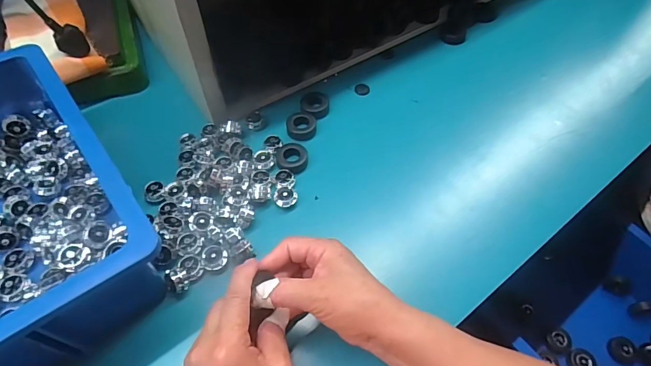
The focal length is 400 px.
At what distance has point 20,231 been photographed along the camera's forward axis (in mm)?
395

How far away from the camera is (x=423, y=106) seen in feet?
1.972

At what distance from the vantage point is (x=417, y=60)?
634 mm

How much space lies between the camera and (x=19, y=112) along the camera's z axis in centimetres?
46.5

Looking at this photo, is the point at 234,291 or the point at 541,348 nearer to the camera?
the point at 234,291

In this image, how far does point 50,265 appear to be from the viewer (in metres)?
0.379

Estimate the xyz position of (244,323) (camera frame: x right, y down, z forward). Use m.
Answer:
(-0.060, 0.105, 0.296)

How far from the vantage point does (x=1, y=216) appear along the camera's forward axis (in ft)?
1.322

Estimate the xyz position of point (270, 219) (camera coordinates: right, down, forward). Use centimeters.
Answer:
(-6.2, 4.1, 44.8)

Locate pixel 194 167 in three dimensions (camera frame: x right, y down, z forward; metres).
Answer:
(-0.154, -0.019, 0.467)

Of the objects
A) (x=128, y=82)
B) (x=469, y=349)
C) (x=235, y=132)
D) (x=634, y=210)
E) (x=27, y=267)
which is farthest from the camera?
(x=634, y=210)

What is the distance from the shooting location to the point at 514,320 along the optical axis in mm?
627

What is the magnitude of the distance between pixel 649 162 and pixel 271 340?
71.9cm

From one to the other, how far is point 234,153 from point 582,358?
61.0 centimetres

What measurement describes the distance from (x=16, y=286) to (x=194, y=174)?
0.195 meters

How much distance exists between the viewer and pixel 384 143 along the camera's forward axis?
61.2 cm

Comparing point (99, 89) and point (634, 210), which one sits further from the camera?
point (634, 210)

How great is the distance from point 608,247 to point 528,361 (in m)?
0.530

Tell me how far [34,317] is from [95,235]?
0.394 ft

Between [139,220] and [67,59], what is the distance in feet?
1.038

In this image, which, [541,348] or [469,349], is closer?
[469,349]

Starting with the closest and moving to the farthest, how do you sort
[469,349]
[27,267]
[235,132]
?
1. [469,349]
2. [27,267]
3. [235,132]

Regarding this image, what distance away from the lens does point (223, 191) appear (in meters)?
0.440
